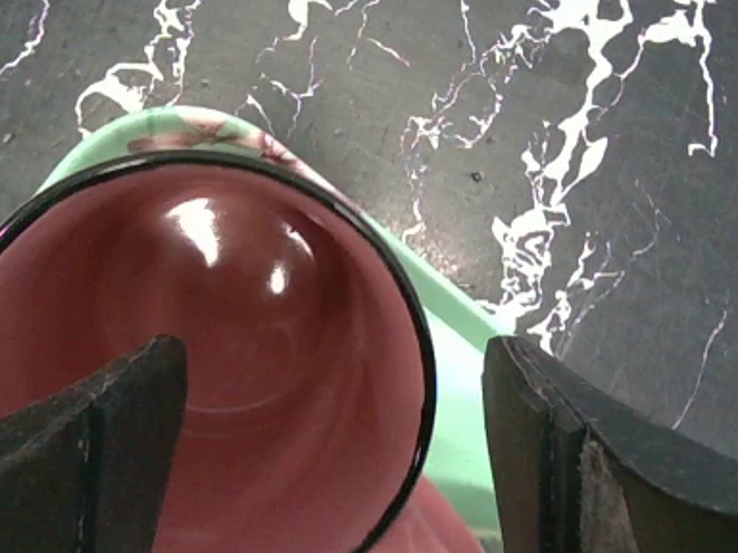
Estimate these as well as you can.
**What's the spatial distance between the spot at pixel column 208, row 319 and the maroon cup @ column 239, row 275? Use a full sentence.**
The segment joining the spot at pixel column 208, row 319 and the maroon cup @ column 239, row 275 has a length of 0.5in.

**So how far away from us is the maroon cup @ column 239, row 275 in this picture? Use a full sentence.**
The maroon cup @ column 239, row 275 has a depth from the camera of 7.8in.

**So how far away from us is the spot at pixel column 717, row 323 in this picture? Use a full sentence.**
The range from the camera to the spot at pixel column 717, row 323 is 11.1in.

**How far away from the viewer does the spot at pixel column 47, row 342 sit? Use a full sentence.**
Seen from the camera, the spot at pixel column 47, row 342 lies at a depth of 6.2in.

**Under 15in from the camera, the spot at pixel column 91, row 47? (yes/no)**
yes

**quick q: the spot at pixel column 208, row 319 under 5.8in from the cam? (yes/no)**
no

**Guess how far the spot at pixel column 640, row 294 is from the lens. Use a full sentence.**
The depth of the spot at pixel column 640, row 294 is 10.9in.

